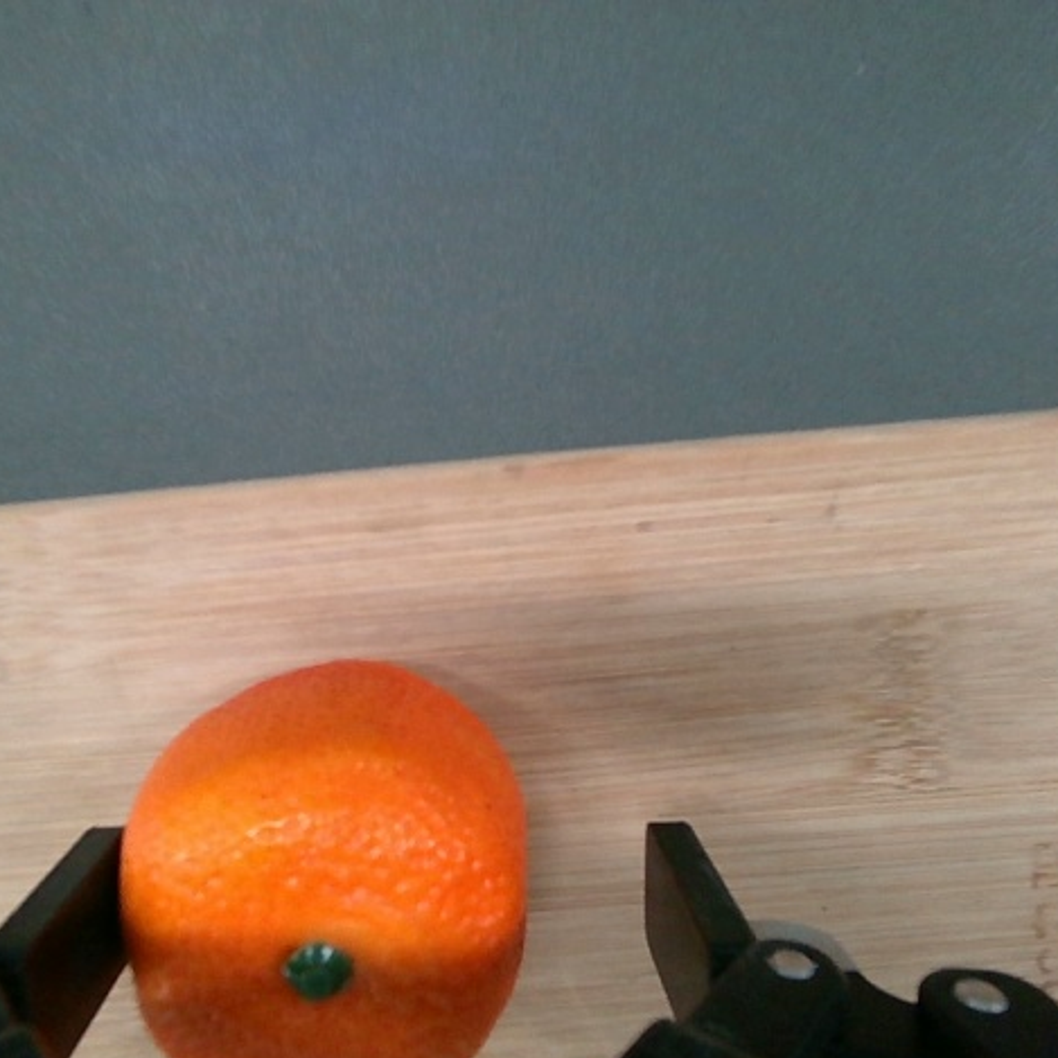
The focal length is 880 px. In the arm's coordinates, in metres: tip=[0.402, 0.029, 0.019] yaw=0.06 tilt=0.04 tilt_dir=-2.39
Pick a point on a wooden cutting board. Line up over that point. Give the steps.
Wooden cutting board: at (736, 612)
Going straight down, the gripper lands at: (393, 881)
Offset right in the image: about 0.066 m
Offset up in the image: about 0.048 m
Image right, in the arm's axes = (cos(yaw), sin(yaw)) = (cos(0.06), sin(0.06)) = (0.998, 0.060)
Image up, in the arm's axes = (-sin(yaw), cos(yaw)) = (-0.060, 0.998)
Move = offset right * image right + offset up * image up = 0.066 * (0.998, 0.060) + 0.048 * (-0.060, 0.998) = (0.063, 0.052) m
Goal = tip + move = (0.402, 0.029) + (0.063, 0.052) = (0.465, 0.081) m
Length of the move = sqrt(0.063^2 + 0.052^2) = 0.082 m
Lined up before moving (within 0.02 m)? 0.082 >= 0.02, so no
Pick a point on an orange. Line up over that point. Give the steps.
Orange: at (332, 867)
Going straight down, the gripper lands at: (393, 881)
Offset right in the image: about -0.004 m
Offset up in the image: about 0.024 m
Image right, in the arm's axes = (cos(yaw), sin(yaw)) = (cos(0.06), sin(0.06)) = (0.998, 0.060)
Image up, in the arm's axes = (-sin(yaw), cos(yaw)) = (-0.060, 0.998)
Move = offset right * image right + offset up * image up = -0.004 * (0.998, 0.060) + 0.024 * (-0.060, 0.998) = (-0.005, 0.024) m
Goal = tip + move = (0.402, 0.029) + (-0.005, 0.024) = (0.397, 0.053) m
Length of the move = sqrt((-0.005)^2 + 0.024^2) = 0.025 m
Lined up before moving (within 0.02 m)? 0.025 >= 0.02, so no
